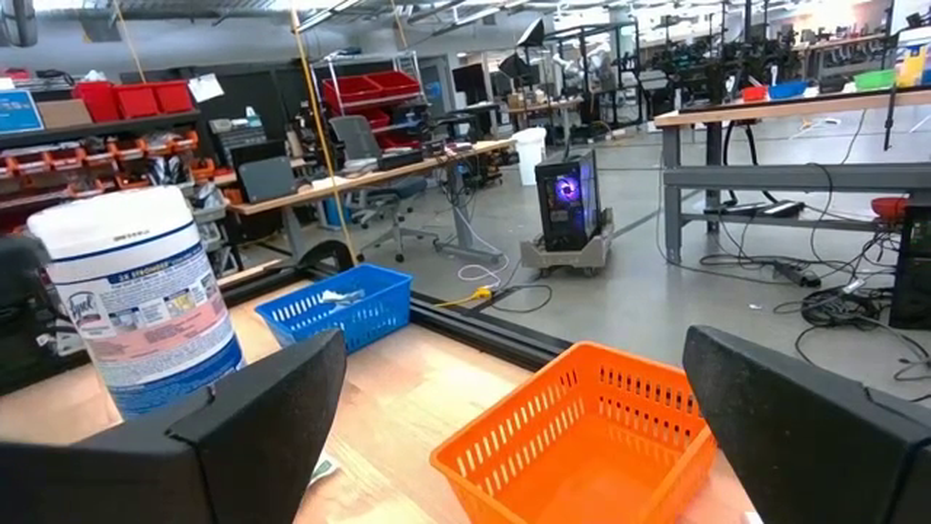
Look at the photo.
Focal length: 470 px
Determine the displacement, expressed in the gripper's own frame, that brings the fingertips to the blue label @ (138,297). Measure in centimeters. left 23.0 centimeters, down 7.3 centimeters, forward 18.5 centimeters
